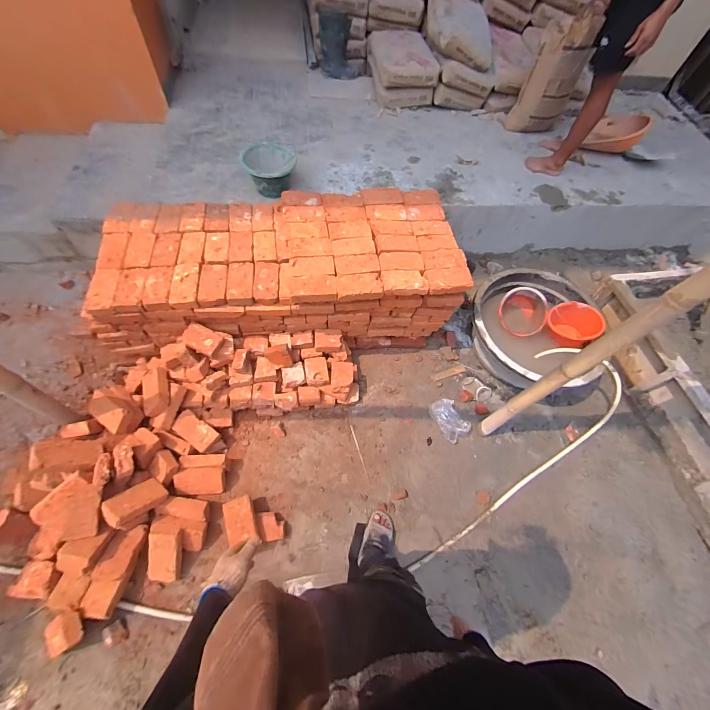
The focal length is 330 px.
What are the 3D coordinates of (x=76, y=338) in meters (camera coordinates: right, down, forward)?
(-1.511, -0.091, 1.793)

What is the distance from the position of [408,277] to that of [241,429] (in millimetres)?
1075

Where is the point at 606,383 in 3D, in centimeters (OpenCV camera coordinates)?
(133.1, 15.2, 174.3)

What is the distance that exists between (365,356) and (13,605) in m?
1.76

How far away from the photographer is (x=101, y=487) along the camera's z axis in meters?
1.20

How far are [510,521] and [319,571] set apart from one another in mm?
918

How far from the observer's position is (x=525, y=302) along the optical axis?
182.0 cm

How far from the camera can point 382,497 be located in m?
1.53

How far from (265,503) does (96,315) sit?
3.555 ft

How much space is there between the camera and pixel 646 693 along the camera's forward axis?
1334 mm

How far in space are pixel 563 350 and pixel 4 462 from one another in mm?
2719

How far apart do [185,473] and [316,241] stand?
3.860 feet

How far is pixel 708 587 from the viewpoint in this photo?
1535mm

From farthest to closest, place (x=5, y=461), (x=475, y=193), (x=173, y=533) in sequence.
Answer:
(x=475, y=193) → (x=5, y=461) → (x=173, y=533)

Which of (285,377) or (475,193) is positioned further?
(475,193)

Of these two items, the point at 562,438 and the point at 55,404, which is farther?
the point at 562,438

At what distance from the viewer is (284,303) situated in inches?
57.22

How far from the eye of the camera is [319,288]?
141.1 cm

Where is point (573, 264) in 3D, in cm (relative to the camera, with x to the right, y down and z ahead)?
(155.6, -64.6, 235.2)

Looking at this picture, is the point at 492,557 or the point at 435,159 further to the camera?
the point at 435,159

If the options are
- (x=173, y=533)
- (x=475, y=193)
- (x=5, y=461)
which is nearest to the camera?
(x=173, y=533)

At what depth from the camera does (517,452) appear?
1733 mm

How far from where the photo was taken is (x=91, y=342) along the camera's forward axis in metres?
1.80
